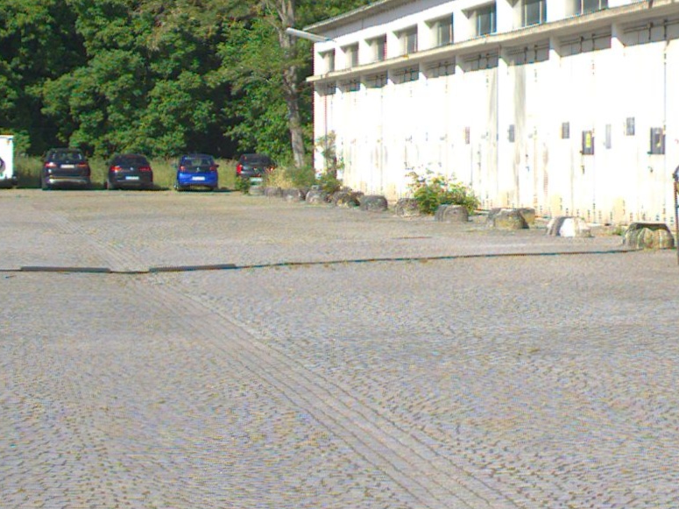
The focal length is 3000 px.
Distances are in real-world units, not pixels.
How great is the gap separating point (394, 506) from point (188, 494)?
3.01 feet

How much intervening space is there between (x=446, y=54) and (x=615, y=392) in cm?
6096

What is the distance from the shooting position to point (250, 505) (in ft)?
43.0

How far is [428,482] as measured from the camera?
14.4m

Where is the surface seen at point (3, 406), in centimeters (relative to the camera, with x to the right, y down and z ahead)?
(-196, 88, 1763)

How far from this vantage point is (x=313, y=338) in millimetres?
24568

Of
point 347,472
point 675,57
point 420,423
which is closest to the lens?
point 347,472

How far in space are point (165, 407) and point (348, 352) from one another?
5344 mm

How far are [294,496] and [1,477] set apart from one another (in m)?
1.40

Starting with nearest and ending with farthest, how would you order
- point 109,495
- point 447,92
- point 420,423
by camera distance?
1. point 109,495
2. point 420,423
3. point 447,92

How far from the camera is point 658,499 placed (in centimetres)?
1347

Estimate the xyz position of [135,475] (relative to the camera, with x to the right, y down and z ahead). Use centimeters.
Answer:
(-96, 103, 1424)

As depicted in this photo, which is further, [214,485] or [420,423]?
[420,423]

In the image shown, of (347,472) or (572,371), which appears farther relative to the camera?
(572,371)

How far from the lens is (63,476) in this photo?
46.2 feet

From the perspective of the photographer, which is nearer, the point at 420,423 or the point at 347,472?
the point at 347,472

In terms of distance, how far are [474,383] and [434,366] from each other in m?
1.68

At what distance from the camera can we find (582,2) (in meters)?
60.6

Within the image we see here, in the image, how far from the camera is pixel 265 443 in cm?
1585

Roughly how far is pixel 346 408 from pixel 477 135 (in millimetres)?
56885

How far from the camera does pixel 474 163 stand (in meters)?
75.1

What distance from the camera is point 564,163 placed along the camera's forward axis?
6345cm

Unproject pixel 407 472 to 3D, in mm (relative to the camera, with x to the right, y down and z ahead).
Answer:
(333, 1062, 14741)
